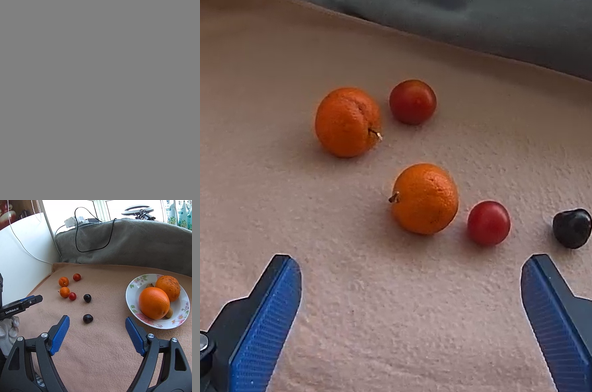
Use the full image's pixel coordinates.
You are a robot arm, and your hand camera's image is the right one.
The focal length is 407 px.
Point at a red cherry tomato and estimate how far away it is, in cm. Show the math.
Position in the image: (412, 101)
Edges: (389, 102), (436, 102)
Size in the image = 436 - 389 = 47 px
True size: about 3.2 cm
Depth = focal length * true size / size in the image = 407 * 3.2 / 47 = 27.7 cm
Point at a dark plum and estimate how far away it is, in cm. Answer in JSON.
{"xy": [573, 228], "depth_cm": 22.2}
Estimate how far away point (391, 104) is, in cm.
27.1
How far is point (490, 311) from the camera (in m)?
0.188
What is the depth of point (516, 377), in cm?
16.2
